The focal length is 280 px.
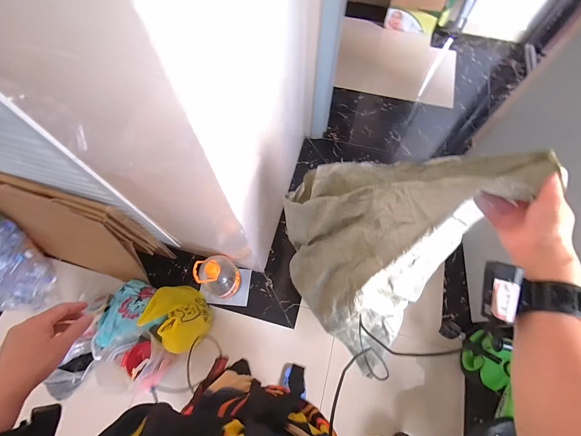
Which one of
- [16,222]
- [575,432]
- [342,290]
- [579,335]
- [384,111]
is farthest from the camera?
[384,111]

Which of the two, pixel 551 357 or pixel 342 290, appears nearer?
pixel 551 357

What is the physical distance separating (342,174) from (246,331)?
1046 millimetres

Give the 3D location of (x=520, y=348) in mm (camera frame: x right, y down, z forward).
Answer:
(256, 145, 307)

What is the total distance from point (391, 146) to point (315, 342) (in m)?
1.19

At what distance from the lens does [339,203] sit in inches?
24.59

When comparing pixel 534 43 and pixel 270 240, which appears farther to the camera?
pixel 534 43

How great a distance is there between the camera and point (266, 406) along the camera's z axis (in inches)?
14.44

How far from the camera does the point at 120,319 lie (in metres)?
1.09

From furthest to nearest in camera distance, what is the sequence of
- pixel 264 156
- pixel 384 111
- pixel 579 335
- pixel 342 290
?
pixel 384 111, pixel 264 156, pixel 342 290, pixel 579 335

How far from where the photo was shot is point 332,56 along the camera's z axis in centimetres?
126.2

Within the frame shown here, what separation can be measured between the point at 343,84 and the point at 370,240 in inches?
89.63

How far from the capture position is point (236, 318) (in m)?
1.40

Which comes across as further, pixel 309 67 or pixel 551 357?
pixel 309 67

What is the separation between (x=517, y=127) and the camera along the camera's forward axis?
1.28 meters

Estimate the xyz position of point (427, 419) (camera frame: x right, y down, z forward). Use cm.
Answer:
(61.8, 90.7, 124.2)

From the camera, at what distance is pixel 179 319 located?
1138 mm

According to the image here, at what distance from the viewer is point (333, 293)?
28.46 inches

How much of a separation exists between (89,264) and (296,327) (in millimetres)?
1093

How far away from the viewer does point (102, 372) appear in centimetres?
104.2

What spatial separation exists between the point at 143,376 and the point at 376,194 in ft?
3.53

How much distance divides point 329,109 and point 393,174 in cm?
114.4

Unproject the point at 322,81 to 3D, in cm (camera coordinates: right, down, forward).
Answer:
(16.1, -67.8, 137.0)
